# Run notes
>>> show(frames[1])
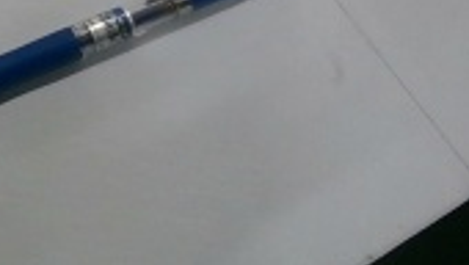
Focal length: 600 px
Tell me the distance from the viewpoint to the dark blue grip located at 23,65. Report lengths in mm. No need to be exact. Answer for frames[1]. 189
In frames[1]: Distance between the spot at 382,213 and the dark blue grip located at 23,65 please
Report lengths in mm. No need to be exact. 126
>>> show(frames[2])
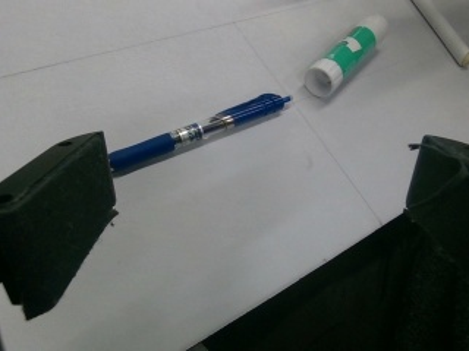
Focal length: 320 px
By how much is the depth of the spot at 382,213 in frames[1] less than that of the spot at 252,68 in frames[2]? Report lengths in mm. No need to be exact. 48
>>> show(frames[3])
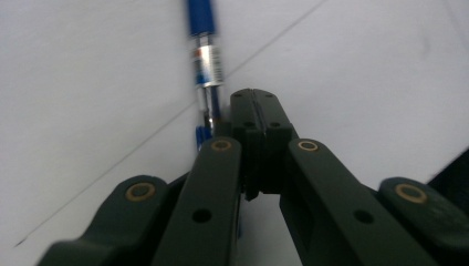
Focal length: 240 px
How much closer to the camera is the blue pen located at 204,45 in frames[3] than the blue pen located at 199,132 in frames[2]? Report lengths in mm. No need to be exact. 107
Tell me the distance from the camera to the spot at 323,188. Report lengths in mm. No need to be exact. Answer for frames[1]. 201
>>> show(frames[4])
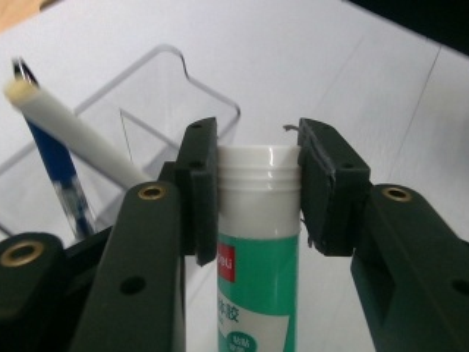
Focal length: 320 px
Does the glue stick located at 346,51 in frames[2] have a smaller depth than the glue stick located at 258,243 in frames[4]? Nope.
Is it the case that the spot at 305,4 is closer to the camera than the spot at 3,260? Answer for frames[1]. Nope.
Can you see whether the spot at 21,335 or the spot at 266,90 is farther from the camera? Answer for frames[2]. spot at 266,90
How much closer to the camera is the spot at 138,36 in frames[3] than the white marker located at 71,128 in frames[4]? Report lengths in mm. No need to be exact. 40
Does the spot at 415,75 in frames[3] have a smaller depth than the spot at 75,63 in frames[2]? Yep.
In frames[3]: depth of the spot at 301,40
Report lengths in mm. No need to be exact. 107
